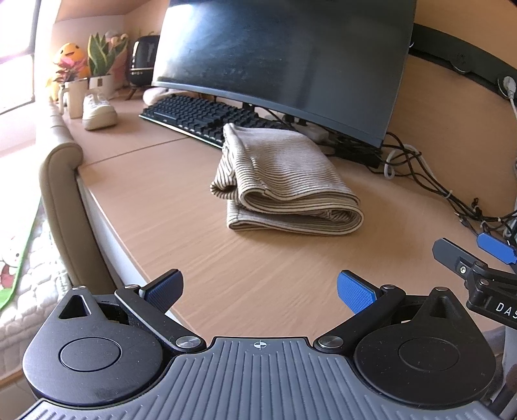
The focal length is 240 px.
Based on this photo, what's the distance between the black-and-white striped garment seen at 275,180 and the keyboard seen at 200,118? Round it. -> 36 cm
Find the true width of the black-and-white striped garment seen at 275,180. Round it. -> 16 cm
Which one is closer up, the keyboard seen at 200,118 or the large dark monitor seen at 325,63? -> the large dark monitor
